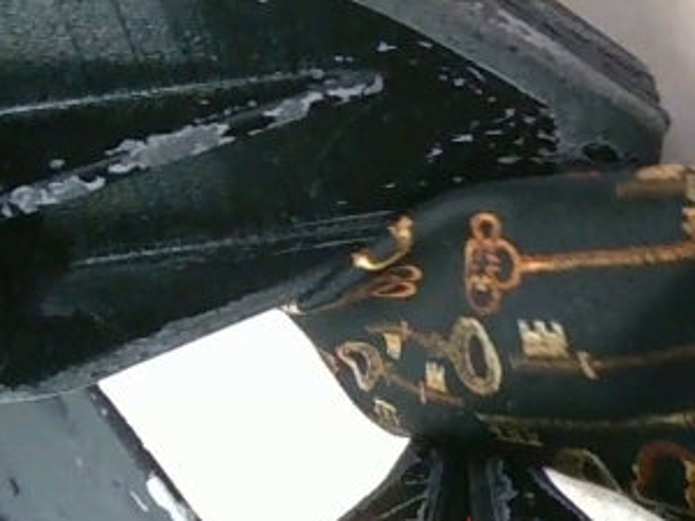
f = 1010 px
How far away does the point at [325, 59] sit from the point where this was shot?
Roughly 9.7 cm.
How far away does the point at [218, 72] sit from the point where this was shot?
Roughly 9.6 cm.
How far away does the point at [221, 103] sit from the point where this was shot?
Roughly 9.7 cm.
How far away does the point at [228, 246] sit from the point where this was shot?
Roughly 11.4 cm.
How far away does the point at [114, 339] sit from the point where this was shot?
Roughly 11.1 cm.
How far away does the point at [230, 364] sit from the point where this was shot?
Roughly 19.1 cm.
